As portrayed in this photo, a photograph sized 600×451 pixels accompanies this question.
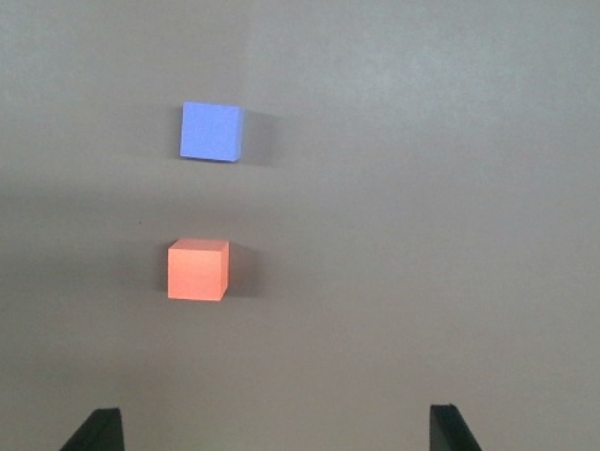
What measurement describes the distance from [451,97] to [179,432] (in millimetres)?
570

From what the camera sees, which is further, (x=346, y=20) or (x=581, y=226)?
(x=581, y=226)

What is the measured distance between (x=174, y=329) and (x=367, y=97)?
1.269 ft

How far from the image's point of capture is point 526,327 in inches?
26.58

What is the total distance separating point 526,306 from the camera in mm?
669

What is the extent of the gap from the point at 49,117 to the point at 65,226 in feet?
0.447

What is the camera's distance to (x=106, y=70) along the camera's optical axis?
0.626 meters

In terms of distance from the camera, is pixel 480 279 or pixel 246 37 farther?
pixel 480 279

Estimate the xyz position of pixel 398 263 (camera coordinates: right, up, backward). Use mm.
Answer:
(127, -48, -663)

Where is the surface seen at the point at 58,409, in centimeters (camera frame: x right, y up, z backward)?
(-33.1, -25.3, -71.7)

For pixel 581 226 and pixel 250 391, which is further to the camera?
pixel 250 391

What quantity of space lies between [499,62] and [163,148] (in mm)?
418

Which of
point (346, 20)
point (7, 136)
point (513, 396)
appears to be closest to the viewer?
point (346, 20)

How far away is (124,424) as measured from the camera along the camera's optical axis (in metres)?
0.719

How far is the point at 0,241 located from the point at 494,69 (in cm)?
65.2

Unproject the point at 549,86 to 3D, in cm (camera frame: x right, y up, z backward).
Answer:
(29.9, 16.6, -61.4)

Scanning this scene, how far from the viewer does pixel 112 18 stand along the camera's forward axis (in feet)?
2.015

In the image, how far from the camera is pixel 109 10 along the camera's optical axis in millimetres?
612

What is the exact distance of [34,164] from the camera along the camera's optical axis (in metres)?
0.651

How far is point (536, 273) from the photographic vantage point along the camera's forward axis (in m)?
0.661

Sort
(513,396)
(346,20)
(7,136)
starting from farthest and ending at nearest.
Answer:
(513,396) → (7,136) → (346,20)

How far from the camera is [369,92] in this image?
2.041ft

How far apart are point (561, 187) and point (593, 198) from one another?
44 mm
